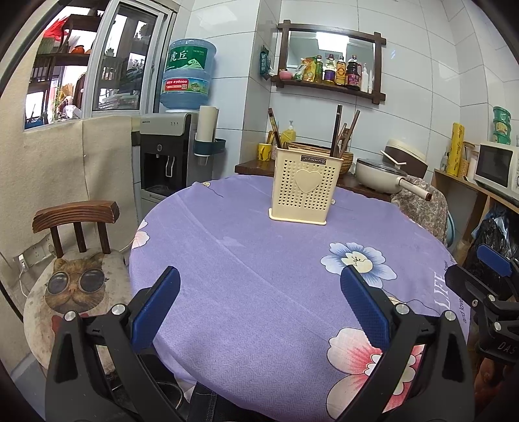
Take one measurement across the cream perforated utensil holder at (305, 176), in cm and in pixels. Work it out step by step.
True size ≈ 13.0 cm
Edges: (273, 182), (333, 190)
Size in the image = sqrt((333 - 273)^2 + (190 - 182)^2) = 61 px
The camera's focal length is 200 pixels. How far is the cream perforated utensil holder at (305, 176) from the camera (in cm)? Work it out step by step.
Depth = focal length * true size / size in the image = 200 * 13.0 / 61 = 42.6 cm
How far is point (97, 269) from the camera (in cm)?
32.0
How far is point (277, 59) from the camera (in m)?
1.099
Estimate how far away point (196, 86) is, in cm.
78.6
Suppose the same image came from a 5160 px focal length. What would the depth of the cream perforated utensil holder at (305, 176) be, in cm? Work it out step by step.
Depth = focal length * true size / size in the image = 5160 * 13.0 / 61 = 1099.7 cm
